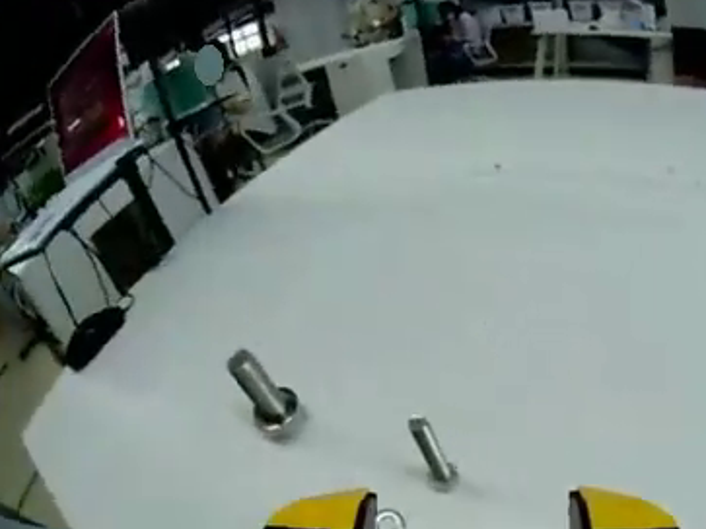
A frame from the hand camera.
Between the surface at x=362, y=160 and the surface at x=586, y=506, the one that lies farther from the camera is the surface at x=362, y=160.
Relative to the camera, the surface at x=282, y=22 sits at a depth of 4868mm.
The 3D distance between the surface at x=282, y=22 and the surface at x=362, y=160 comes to 5338mm.
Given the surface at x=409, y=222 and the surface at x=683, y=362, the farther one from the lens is the surface at x=409, y=222.
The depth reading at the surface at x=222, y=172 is 2331mm.
